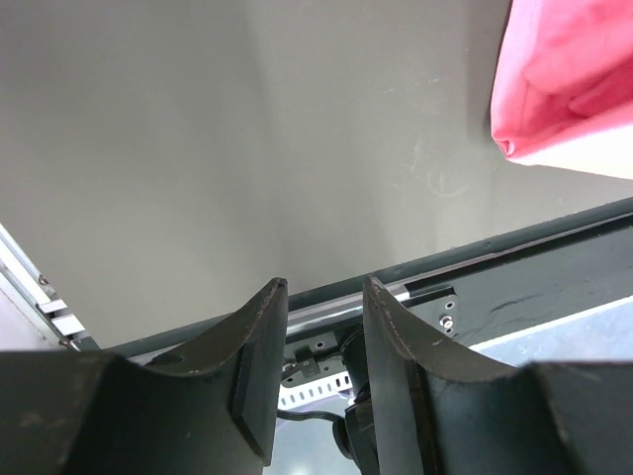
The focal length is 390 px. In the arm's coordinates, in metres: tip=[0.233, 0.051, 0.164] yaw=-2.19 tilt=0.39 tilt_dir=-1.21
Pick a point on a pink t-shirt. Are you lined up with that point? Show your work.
Pink t-shirt: at (564, 89)
Going straight down, the gripper lands at: (278, 154)
Offset right in the image: about 0.214 m
Offset up in the image: about 0.037 m
Image right, in the arm's axes = (cos(yaw), sin(yaw)) = (cos(-2.19), sin(-2.19)) = (-0.580, -0.814)
Image up, in the arm's axes = (-sin(yaw), cos(yaw)) = (0.814, -0.580)
Move = offset right * image right + offset up * image up = 0.214 * (-0.580, -0.814) + 0.037 * (0.814, -0.580) = (-0.094, -0.196) m
Goal = tip + move = (0.233, 0.051) + (-0.094, -0.196) = (0.139, -0.145) m
Distance to move = sqrt((-0.094)^2 + (-0.196)^2) = 0.217 m
Lined up (within 0.02 m)? 0.217 >= 0.02, so no
